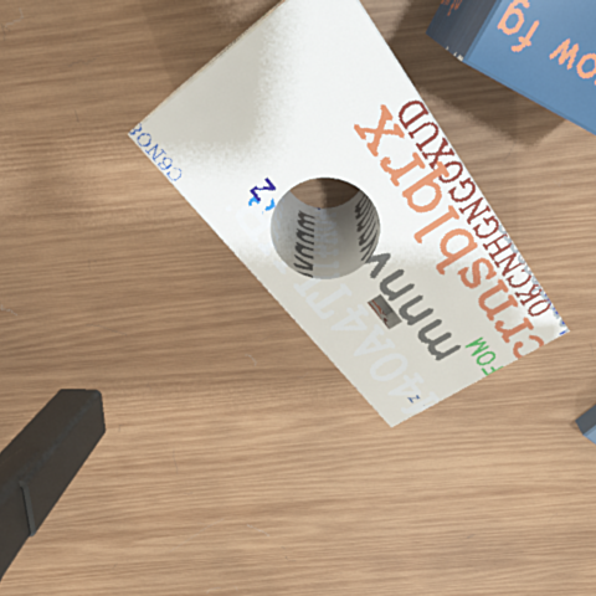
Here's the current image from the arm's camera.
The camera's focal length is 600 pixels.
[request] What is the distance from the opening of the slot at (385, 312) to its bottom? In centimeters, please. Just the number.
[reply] 0.7
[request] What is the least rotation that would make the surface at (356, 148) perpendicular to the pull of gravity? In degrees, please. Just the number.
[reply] 0
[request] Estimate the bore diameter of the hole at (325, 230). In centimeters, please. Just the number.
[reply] 2.7
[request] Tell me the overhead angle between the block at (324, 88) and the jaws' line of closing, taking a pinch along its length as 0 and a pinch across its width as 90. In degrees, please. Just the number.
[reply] 53
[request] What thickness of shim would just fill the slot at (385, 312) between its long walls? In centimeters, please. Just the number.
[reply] 0.4
